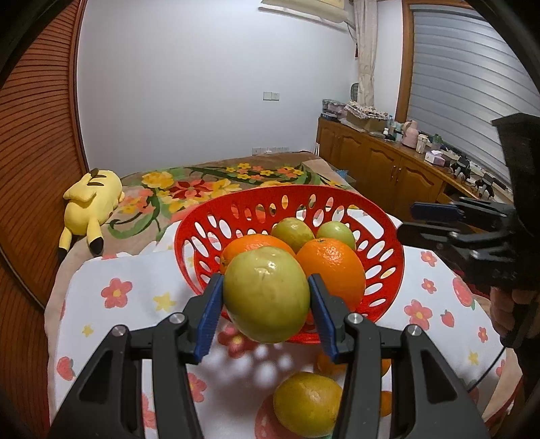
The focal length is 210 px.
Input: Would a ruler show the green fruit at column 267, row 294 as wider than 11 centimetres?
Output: No
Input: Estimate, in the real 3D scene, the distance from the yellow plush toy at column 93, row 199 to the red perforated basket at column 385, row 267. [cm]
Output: Roughly 94.7 centimetres.
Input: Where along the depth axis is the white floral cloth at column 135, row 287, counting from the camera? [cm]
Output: That's 23.9 centimetres.
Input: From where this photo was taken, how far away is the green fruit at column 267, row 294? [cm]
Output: 9.6 centimetres.
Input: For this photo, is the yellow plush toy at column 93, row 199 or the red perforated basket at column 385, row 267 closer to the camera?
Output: That's the red perforated basket.
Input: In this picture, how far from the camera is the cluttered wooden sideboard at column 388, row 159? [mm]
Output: The cluttered wooden sideboard at column 388, row 159 sits about 1371 millimetres away.
